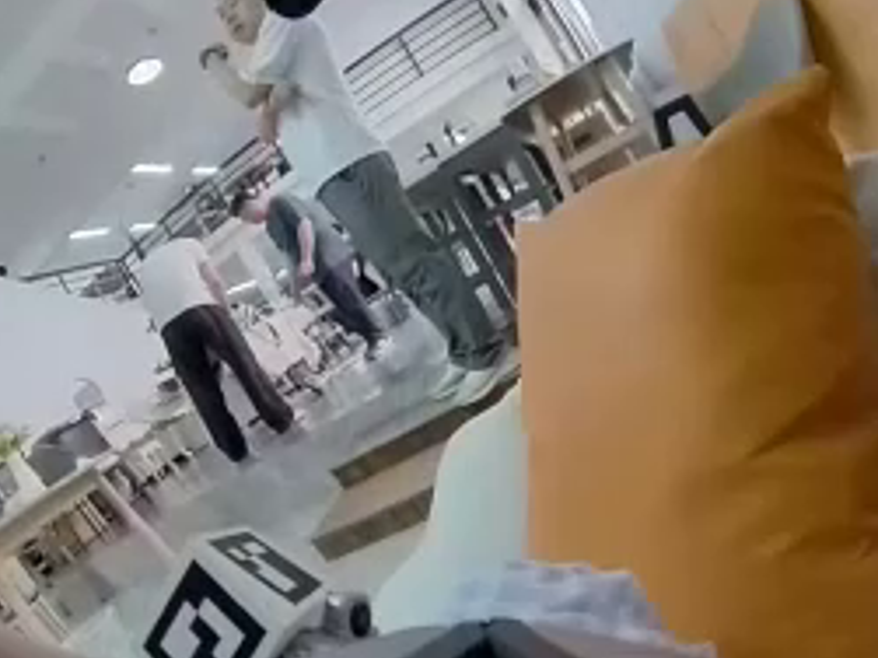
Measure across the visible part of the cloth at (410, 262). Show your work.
Physical size ≈ 78.6 cm
Opposite edges: (349, 170), (479, 365)
Size in pixels = √((479 - 349)² + (365 - 170)²) = 234 px
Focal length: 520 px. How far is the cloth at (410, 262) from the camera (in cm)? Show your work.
Depth = focal length × physical size / size in pixels = 520 × 78.6 / 234 = 174.7 cm
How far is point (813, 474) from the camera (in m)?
0.32
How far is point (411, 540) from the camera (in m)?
1.55
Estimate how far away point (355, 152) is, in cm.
161.5
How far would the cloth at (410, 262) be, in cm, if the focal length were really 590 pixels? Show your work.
Depth = focal length × physical size / size in pixels = 590 × 78.6 / 234 = 198.2 cm
